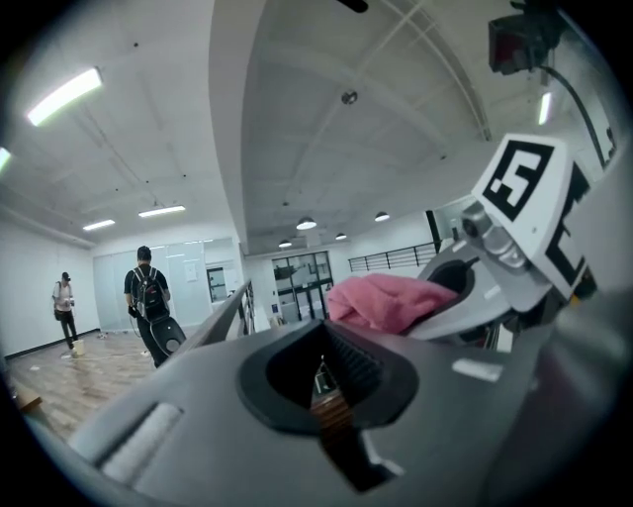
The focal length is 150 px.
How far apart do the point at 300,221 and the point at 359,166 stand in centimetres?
236.2

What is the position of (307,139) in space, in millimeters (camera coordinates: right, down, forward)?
(-209, -2183, 2676)

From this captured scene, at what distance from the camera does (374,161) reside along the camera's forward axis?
3.763 m

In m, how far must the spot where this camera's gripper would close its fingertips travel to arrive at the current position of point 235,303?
0.875

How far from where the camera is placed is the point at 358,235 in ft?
26.442

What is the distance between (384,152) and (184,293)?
21.194ft

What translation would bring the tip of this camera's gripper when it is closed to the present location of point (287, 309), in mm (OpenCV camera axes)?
(-1537, 3218, 7058)

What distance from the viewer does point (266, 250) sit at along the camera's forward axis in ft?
23.018

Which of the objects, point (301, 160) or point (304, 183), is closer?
point (301, 160)

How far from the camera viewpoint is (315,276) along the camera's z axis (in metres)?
8.258

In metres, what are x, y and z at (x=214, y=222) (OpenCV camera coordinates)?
(-3.279, -0.735, 4.159)

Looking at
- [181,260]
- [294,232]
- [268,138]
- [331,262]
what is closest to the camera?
[268,138]

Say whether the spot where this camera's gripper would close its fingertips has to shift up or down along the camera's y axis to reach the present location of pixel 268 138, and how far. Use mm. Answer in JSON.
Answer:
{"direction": "up", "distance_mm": 2118}

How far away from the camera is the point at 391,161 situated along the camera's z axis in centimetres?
380.1

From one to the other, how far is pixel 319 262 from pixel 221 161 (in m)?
7.783

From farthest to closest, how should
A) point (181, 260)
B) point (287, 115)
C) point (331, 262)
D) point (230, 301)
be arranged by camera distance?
1. point (331, 262)
2. point (181, 260)
3. point (287, 115)
4. point (230, 301)

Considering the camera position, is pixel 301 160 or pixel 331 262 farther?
pixel 331 262

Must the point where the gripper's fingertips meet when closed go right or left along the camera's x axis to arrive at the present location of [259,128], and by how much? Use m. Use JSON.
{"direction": "left", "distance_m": 1.030}

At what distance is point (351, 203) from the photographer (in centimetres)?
616.8

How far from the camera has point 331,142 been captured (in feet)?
9.430

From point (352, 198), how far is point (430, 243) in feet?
11.311

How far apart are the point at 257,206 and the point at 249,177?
149.2cm

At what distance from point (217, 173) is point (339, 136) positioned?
2909 millimetres

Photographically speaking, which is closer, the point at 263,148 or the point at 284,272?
the point at 263,148

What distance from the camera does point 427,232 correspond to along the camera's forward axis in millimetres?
4783

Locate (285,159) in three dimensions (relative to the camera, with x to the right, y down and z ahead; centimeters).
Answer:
(-74.1, -198.5, 314.2)

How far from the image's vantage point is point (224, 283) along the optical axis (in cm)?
617.1
